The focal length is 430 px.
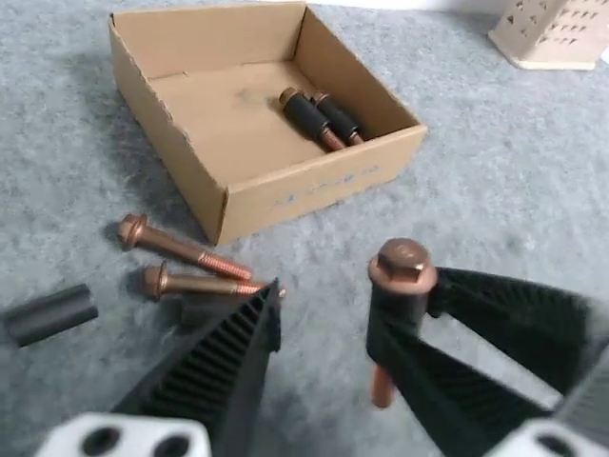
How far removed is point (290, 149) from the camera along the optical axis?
27.2 cm

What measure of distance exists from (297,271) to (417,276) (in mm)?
116

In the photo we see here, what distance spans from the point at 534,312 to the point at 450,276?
0.084 feet

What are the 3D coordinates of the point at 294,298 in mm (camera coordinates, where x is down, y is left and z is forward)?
(36, 5, 221)

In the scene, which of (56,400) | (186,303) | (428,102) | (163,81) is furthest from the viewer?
(428,102)

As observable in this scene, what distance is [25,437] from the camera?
6.30 inches

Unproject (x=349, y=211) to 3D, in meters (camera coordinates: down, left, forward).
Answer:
(-0.010, -0.028, 0.265)

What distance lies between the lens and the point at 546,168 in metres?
0.351

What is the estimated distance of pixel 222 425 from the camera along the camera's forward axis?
0.259 feet

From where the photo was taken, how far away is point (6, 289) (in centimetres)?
18.7

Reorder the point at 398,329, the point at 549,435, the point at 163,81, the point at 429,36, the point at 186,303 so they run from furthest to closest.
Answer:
the point at 429,36 → the point at 163,81 → the point at 186,303 → the point at 398,329 → the point at 549,435

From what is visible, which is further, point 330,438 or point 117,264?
point 117,264

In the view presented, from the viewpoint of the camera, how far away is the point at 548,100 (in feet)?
1.376

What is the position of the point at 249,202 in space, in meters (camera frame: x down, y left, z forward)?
(-0.012, 0.026, 0.207)

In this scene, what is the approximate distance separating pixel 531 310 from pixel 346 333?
0.349 feet

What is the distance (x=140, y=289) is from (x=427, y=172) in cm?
20.8

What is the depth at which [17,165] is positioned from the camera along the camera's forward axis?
0.727 feet

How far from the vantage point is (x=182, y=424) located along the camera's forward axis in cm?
7.2

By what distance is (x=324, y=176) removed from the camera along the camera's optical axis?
0.750ft

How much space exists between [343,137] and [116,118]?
0.455 ft

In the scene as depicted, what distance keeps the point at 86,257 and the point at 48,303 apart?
0.030m

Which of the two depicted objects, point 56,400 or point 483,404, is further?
point 56,400
